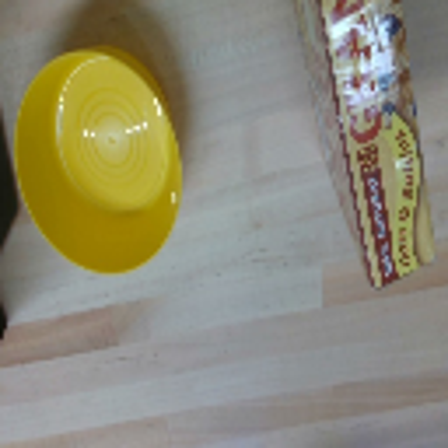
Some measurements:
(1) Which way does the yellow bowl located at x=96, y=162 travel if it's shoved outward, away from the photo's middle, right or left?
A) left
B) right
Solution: A)
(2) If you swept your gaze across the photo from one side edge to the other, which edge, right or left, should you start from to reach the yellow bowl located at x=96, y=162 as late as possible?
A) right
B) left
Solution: A)
